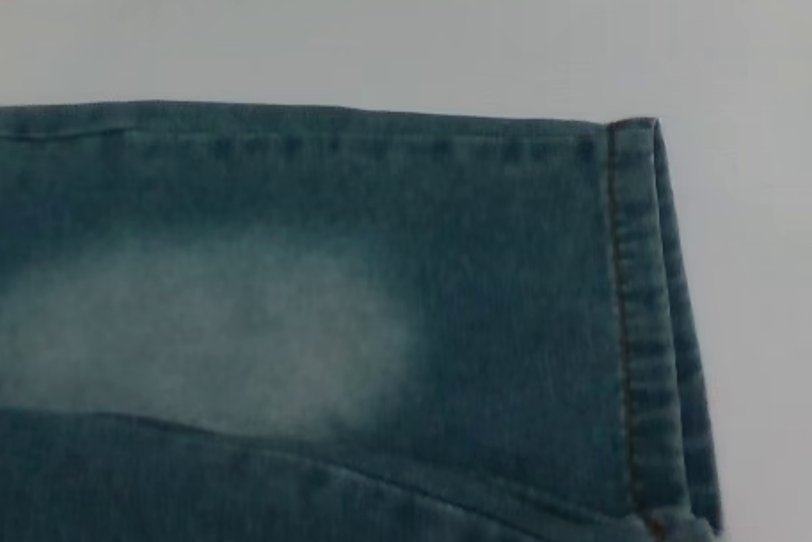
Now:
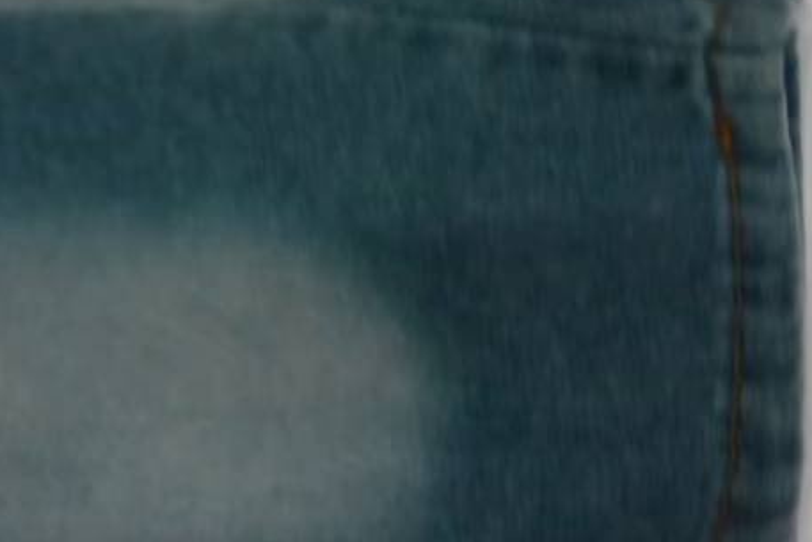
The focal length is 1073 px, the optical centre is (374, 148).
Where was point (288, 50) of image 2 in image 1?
[289, 493]
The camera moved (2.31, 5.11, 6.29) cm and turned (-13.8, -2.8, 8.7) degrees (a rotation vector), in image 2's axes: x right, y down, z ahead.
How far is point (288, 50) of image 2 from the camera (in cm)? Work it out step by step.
In image 1: (289, 493)
Lens distortion: small
With the camera's turn undone = (289, 493) rotated by (13.8, 2.8, -8.7) degrees = (376, 228)
Disparity in y = 228 - 50 = 178 px
Pixels from centre = 228 - 148 = 80 px
Depth = (focal length · move down - pixels from centre · move ahead) / disparity = (1073 · 5.11 - 80 · 6.29) / 178 = (5483.03 - 503.2) / 178 = 4979.83 / 178 = 28.0 cm
